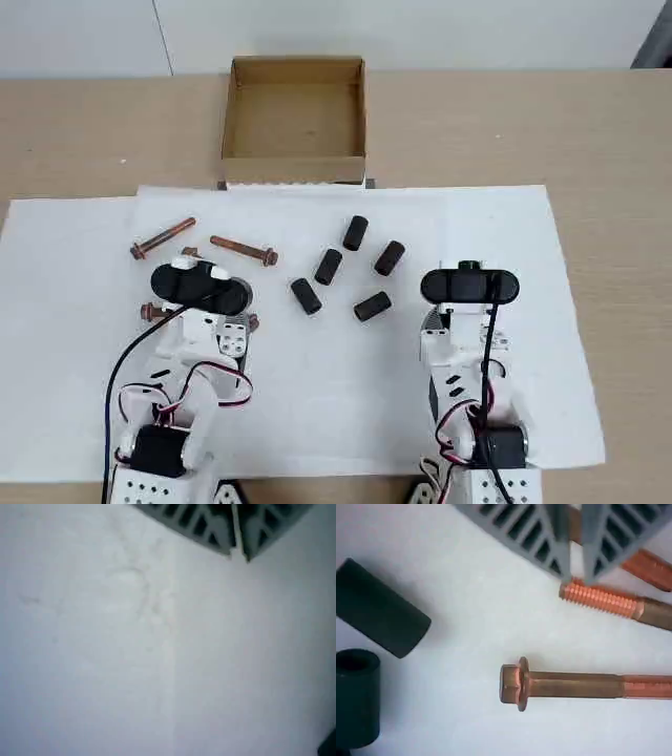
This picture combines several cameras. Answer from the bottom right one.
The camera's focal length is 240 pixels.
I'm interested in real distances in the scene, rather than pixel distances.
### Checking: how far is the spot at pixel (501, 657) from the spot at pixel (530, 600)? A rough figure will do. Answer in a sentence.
It comes to 6 centimetres.

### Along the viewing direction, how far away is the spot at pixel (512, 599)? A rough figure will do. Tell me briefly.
About 20 centimetres from the camera.

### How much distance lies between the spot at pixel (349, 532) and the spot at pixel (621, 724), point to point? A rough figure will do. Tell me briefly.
roughly 27 centimetres

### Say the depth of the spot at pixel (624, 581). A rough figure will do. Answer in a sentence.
The camera is 21 centimetres from the spot at pixel (624, 581).

